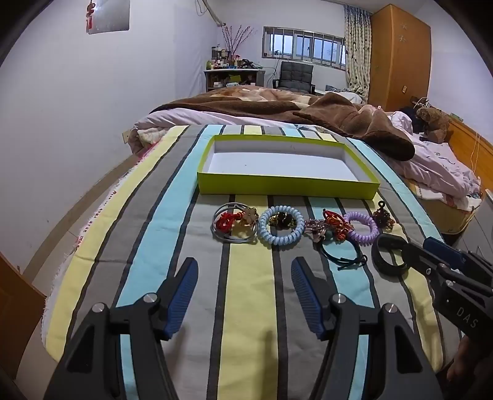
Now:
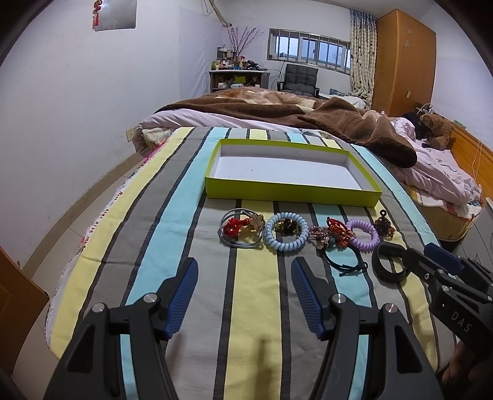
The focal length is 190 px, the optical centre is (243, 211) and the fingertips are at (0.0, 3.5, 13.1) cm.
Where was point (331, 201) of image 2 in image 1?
[328, 193]
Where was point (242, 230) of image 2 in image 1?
[235, 225]
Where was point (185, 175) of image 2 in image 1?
[178, 172]
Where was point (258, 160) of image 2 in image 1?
[252, 155]
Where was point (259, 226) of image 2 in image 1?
[252, 220]
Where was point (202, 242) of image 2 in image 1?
[196, 238]
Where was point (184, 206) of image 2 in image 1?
[176, 202]
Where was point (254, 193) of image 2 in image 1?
[248, 188]
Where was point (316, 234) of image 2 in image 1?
[312, 227]
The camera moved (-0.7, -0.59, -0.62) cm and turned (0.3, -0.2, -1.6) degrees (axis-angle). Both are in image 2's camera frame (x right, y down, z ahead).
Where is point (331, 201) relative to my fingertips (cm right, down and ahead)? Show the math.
Same point in image 1: (328, 193)
Lens distortion: small
Corrected for the turn = (328, 193) rotated by (-0.3, 0.2, 1.6) degrees = (329, 196)
Shift in y = 196 − 201 = -5 px, too small to triangulate
Depth ≈ 26.1 cm
Right of the camera ≈ 13.2 cm
Down from the camera ≈ -1.6 cm
From the fingertips = (right, down, depth) − fingertips = (13.2, -1.6, 26.1) − (0.0, 3.5, 13.1) = (13.2, -5.1, 13.0) cm
Between the fingers? no
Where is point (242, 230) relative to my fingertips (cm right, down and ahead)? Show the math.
Same point in image 1: (235, 225)
Lens distortion: small
Corrected for the turn = (235, 225) rotated by (-0.3, 0.2, 1.6) degrees = (235, 226)
Shift in x = 235 − 242 = -7 px, too small to triangulate
Depth ≈ 22.4 cm
Right of the camera = (x − centre x) × depth ÷ focal length = (242 − 243) × 22.4 ÷ 190 = -0.1 cm
Down from the camera = (y − centre y) × depth ÷ focal length = (230 − 211) × 22.4 ÷ 190 = 2.2 cm
From the fingertips = (right, down, depth) − fingertips = (-0.1, 2.2, 22.4) − (0.0, 3.5, 13.1) = (-0.1, -1.3, 9.3) cm
Between the fingers? no
